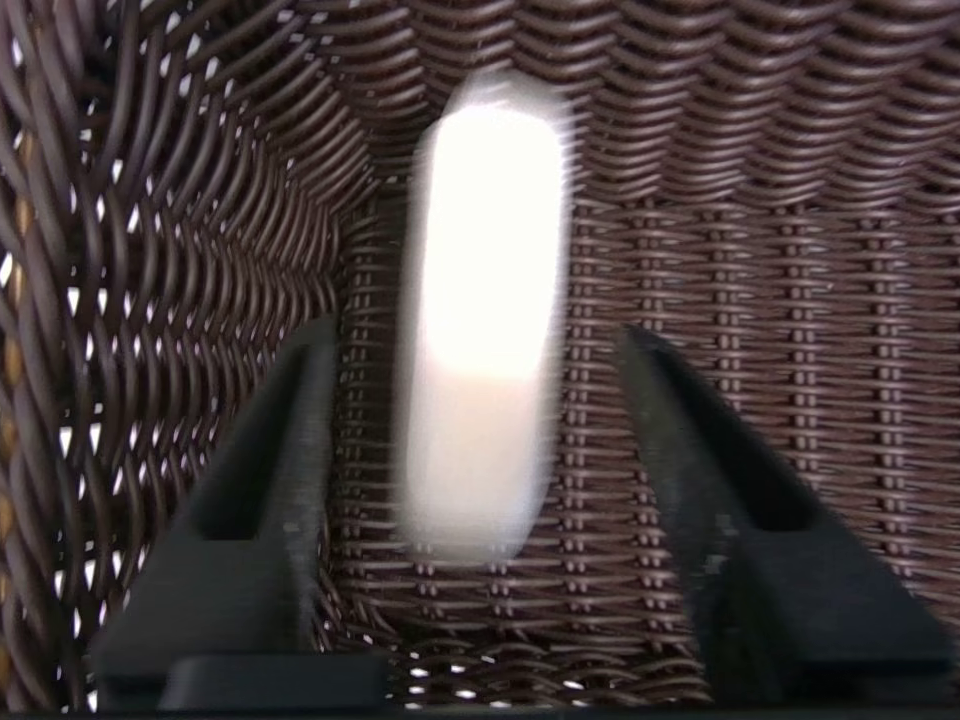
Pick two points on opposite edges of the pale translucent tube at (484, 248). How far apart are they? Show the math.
Real span ≈ 13.0 cm
Edge pixels: (468, 561), (494, 73)
Span in the image = sqrt((494 - 468)^2 + (561 - 73)^2) = 489 px
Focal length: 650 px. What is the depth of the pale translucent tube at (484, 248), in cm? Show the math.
Depth = focal length * real span / span in the image = 650 * 13.0 / 489 = 17.3 cm
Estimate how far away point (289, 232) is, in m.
0.175
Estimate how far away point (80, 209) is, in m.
0.106
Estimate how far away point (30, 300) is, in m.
0.100
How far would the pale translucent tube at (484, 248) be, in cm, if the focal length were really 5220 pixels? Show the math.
Depth = focal length * real span / span in the image = 5220 * 13.0 / 489 = 138.8 cm
